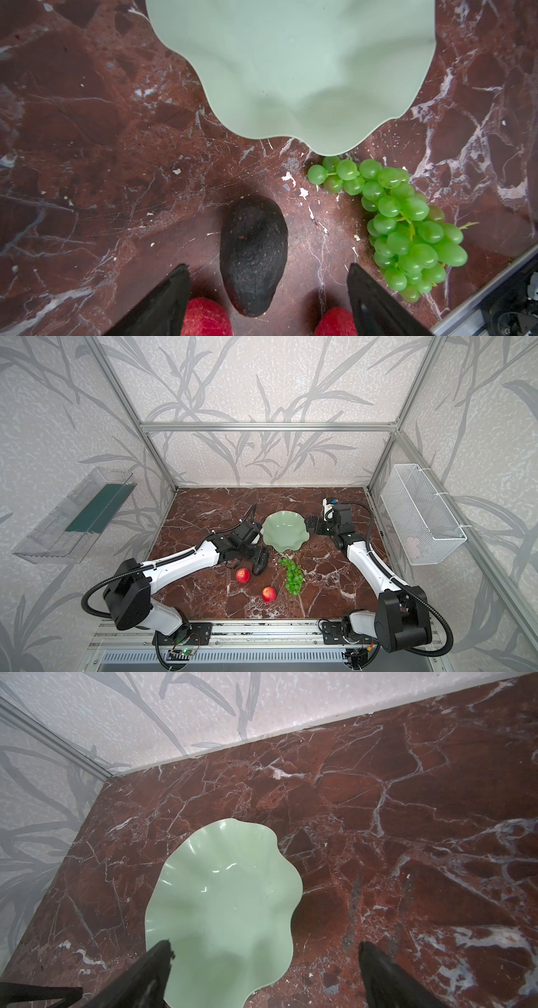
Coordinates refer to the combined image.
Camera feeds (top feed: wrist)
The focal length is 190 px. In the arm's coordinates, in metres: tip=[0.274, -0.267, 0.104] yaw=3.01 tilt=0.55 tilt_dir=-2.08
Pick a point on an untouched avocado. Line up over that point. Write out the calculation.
Untouched avocado: at (252, 256)
Going straight down, the gripper lands at: (253, 246)
Error right in the picture ≈ 0.000 m
Error up in the picture ≈ -0.006 m
Picture right, in the arm's axes = (cos(yaw), sin(yaw)) = (cos(3.01), sin(3.01)) = (-0.991, 0.131)
Picture up, in the arm's axes = (-sin(yaw), cos(yaw)) = (-0.131, -0.991)
Move = error right · picture right + error up · picture up = 0.000 · (-0.991, 0.131) + (-0.006) · (-0.131, -0.991) = (0.001, 0.006) m
New position = tip + move = (0.274, -0.267) + (0.001, 0.006) = (0.275, -0.261) m
Length of the move = √(0.001² + 0.006²) = 0.006 m
Already lined up (within 0.02 m)? 0.006 < 0.02, so yes
